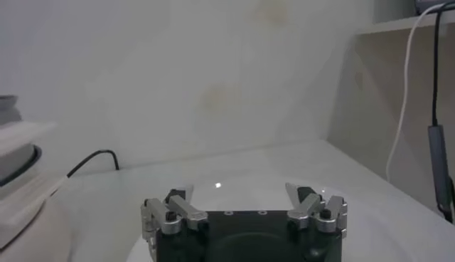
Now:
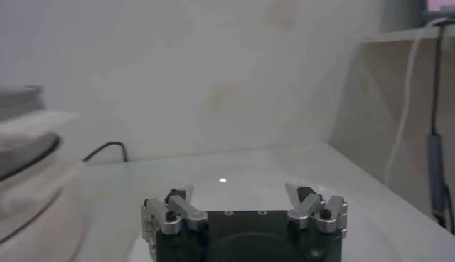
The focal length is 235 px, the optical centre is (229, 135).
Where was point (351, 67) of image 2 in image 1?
[346, 60]
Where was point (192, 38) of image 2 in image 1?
[180, 38]
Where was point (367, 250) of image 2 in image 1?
[373, 252]
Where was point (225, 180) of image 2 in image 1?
[222, 184]
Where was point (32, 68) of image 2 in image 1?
[13, 77]
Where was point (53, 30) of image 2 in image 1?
[34, 36]
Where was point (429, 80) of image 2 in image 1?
[426, 70]
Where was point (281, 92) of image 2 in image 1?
[275, 89]
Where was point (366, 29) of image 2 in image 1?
[359, 21]
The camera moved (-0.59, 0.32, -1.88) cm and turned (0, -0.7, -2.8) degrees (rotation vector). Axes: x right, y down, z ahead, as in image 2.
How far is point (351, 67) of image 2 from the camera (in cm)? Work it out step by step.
In image 1: (346, 60)
Lens distortion: small
Corrected for the turn = (346, 60) rotated by (0, 0.7, 2.8) degrees = (353, 65)
Parallax in x = 353 − 351 = 2 px, too small to triangulate
Depth ≈ 59.0 cm
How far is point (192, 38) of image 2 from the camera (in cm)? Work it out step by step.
In image 1: (180, 38)
Lens distortion: small
Corrected for the turn = (180, 38) rotated by (0, 0.7, 2.8) degrees = (188, 36)
Parallax in x = 188 − 192 = -4 px, too small to triangulate
Depth ≈ 52.6 cm
